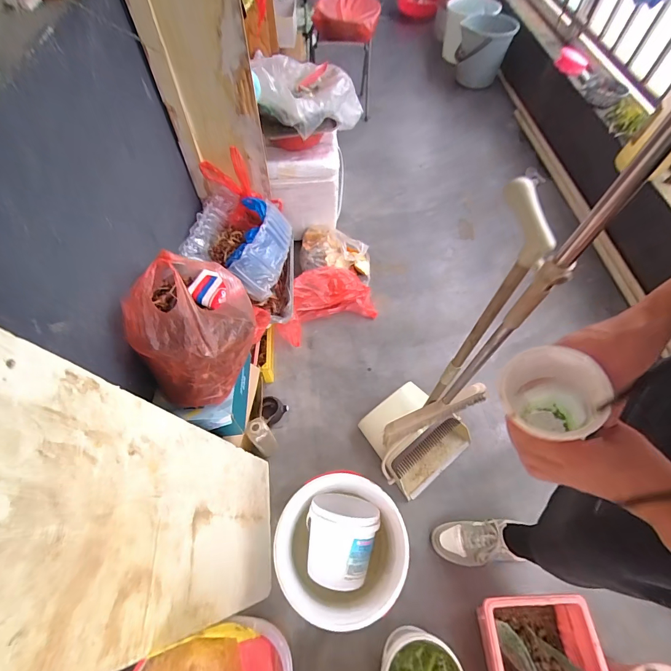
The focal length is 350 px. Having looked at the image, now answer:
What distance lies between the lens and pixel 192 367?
2.171ft

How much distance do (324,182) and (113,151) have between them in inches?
27.03

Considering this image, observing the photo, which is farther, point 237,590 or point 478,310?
point 478,310

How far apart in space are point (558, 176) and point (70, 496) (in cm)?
197.1

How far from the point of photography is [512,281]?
0.45 meters

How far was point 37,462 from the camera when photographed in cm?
35.7

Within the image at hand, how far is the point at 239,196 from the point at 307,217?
1.045ft

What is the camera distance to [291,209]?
4.181 ft

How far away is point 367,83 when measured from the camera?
1.87 meters

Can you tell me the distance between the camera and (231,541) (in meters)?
0.71

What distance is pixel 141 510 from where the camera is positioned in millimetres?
486

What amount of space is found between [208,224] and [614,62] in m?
1.77

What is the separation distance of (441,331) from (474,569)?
2.305 ft

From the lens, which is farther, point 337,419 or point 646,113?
point 646,113

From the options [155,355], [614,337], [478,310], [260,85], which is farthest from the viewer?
[478,310]

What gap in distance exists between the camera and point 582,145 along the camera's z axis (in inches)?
61.18

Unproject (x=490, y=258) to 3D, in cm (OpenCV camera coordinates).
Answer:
(60.7, -30.0, 138.1)

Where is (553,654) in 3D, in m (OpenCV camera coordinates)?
(0.441, 0.646, 0.712)

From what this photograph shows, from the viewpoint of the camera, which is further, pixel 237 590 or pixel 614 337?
pixel 237 590

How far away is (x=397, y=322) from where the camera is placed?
1275 mm

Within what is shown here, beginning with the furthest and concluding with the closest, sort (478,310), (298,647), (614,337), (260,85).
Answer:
(478,310), (260,85), (298,647), (614,337)

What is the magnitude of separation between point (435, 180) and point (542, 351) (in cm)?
153.7

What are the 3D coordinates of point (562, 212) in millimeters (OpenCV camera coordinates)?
(1032, -560, 1598)
